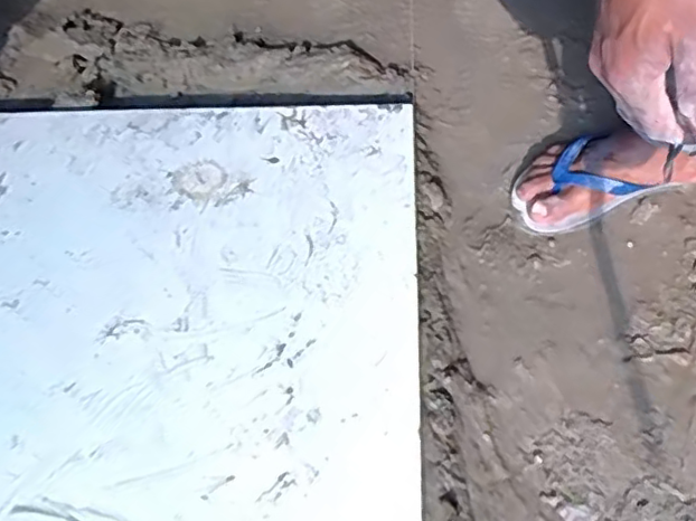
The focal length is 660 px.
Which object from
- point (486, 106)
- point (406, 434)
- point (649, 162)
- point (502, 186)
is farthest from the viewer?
point (486, 106)

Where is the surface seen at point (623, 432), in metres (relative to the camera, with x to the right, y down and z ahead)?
(0.247, 0.150, 0.581)

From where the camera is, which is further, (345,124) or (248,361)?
(345,124)

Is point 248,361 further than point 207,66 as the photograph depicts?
No

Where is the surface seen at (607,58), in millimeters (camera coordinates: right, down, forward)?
(156, -121, 362)

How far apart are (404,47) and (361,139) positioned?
22.1 cm

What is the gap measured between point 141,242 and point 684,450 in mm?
542

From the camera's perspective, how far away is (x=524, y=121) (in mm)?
809

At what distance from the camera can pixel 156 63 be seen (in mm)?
897

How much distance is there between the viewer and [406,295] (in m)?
0.639

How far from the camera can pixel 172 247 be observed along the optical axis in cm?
69.7

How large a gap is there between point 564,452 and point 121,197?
1.654 feet

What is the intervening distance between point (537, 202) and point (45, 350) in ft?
1.566

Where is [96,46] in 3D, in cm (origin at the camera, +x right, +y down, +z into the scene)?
(-32.3, -29.0, 91.7)

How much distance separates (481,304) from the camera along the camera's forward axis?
66.5cm

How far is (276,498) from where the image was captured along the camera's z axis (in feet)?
1.821

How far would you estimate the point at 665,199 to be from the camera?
704mm

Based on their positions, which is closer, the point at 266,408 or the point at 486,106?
the point at 266,408

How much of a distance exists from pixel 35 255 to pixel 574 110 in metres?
0.616

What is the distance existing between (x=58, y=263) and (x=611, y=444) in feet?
1.766

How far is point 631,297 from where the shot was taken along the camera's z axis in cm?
65.1

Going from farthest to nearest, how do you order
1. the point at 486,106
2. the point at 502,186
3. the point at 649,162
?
the point at 486,106 → the point at 502,186 → the point at 649,162

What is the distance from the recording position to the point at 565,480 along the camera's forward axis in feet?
1.862
